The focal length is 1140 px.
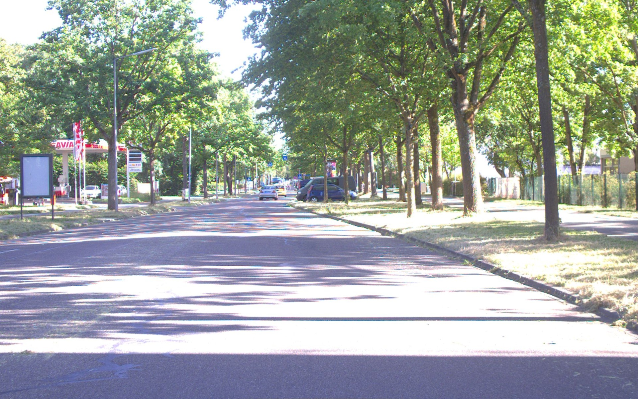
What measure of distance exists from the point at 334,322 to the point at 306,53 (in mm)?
31263

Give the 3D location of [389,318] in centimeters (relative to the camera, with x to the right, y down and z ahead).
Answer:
(81, 136, 1266)

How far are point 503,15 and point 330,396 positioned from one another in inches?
1233

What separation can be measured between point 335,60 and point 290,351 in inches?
1142

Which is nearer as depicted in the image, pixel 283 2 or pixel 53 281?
pixel 53 281

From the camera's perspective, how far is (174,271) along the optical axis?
19365 mm

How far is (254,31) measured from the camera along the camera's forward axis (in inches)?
1481

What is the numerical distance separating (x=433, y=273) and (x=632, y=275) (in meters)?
3.79

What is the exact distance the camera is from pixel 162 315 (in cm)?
1296

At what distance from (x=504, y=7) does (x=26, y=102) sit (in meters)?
42.3

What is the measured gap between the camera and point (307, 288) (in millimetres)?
16246

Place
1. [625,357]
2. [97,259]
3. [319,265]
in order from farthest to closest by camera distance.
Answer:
[97,259]
[319,265]
[625,357]

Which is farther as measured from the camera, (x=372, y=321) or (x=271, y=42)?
(x=271, y=42)

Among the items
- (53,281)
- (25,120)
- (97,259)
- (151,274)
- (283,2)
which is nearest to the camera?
(53,281)

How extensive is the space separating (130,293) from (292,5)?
23.8 m

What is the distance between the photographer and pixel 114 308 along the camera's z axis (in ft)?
44.5

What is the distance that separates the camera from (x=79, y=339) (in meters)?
10.9

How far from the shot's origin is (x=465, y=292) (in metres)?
15.5

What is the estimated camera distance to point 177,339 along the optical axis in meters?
11.1

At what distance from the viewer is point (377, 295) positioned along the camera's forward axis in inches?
599

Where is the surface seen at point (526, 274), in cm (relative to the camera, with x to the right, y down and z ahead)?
(328, 123, 1784)

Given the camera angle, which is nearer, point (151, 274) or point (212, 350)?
point (212, 350)

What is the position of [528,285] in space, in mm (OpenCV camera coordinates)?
(3102, 1312, 16665)
